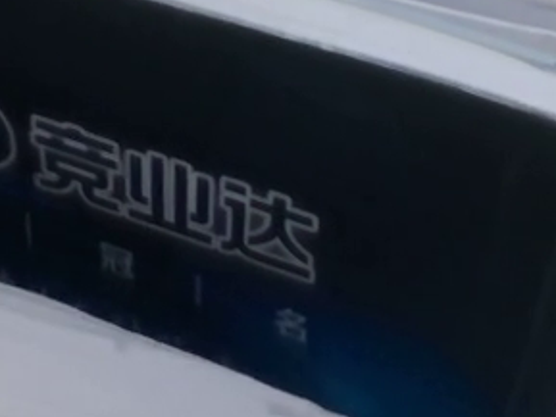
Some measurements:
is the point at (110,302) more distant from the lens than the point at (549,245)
yes
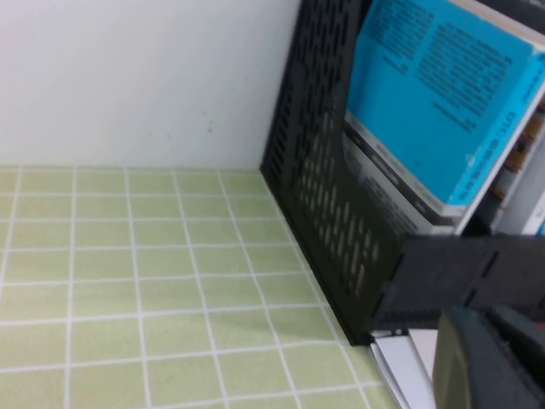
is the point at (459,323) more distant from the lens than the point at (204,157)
no
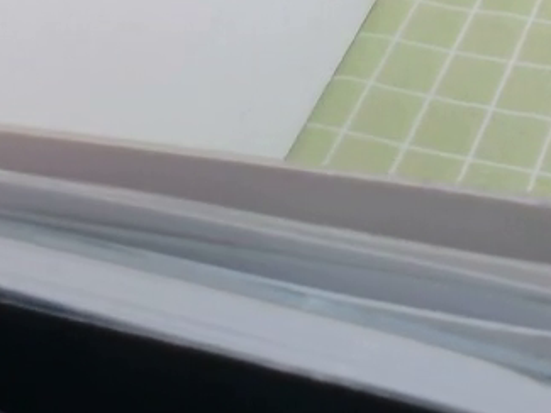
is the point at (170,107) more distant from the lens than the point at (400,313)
yes
